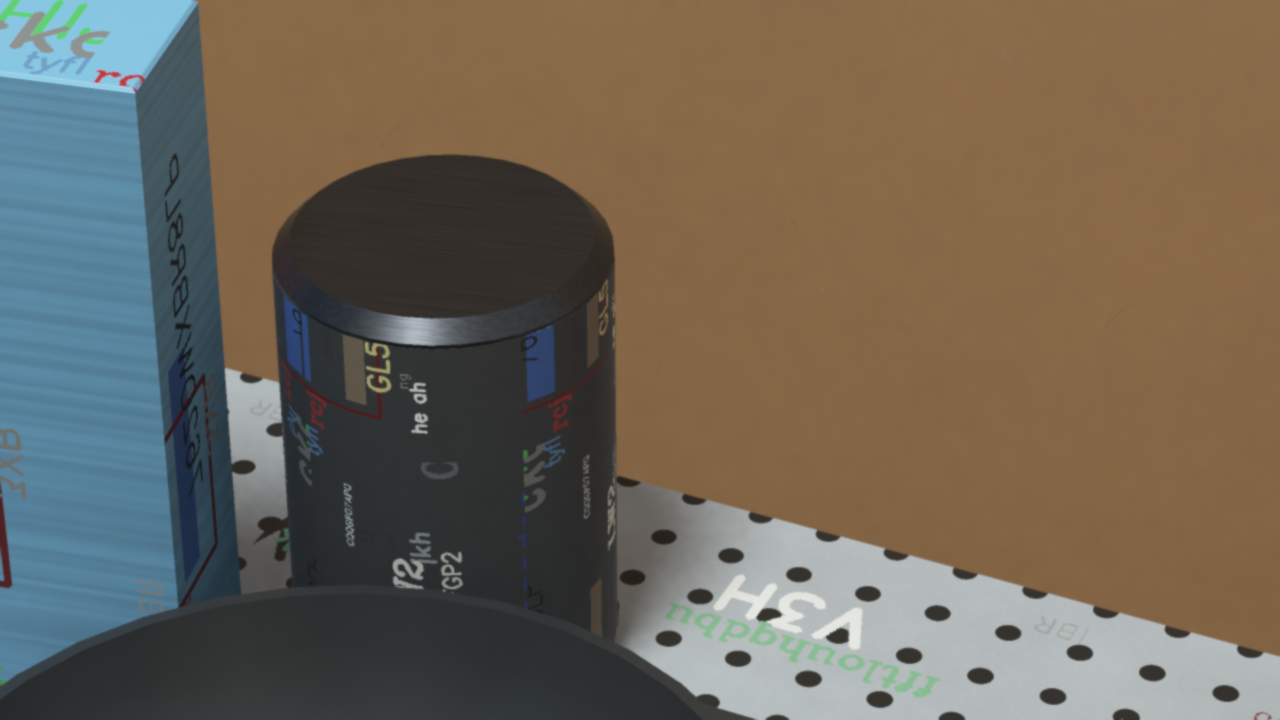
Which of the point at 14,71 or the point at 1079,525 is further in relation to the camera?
the point at 1079,525

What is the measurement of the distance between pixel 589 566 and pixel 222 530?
0.082 metres

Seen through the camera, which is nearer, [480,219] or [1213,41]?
[480,219]

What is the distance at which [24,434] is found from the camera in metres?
0.861

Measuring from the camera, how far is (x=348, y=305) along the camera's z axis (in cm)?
86.7

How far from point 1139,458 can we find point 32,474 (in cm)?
43.1

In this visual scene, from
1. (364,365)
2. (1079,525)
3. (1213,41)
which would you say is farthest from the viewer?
(1079,525)

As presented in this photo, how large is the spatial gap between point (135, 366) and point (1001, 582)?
0.231 m

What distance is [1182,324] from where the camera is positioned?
3.835 feet

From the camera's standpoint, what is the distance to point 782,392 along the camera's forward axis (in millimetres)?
1246

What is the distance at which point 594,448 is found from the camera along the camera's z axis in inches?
35.44

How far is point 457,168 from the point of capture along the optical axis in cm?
91.2

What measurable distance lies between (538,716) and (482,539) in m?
0.043

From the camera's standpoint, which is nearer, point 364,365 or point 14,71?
point 14,71

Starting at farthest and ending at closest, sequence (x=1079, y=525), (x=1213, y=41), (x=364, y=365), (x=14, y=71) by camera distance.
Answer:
(x=1079, y=525) > (x=1213, y=41) > (x=364, y=365) > (x=14, y=71)

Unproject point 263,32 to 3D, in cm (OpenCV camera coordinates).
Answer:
(-11.5, -10.0, 126.1)

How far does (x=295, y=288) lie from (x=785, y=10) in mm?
328

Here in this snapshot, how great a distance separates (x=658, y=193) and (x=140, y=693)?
1.286 feet

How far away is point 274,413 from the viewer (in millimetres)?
1026

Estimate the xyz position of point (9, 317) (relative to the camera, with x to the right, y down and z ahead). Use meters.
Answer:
(-0.129, -0.009, 0.844)

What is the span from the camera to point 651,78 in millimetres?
1205

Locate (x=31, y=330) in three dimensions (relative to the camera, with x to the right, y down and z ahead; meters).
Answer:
(-0.125, -0.006, 0.845)

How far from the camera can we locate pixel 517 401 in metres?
0.874
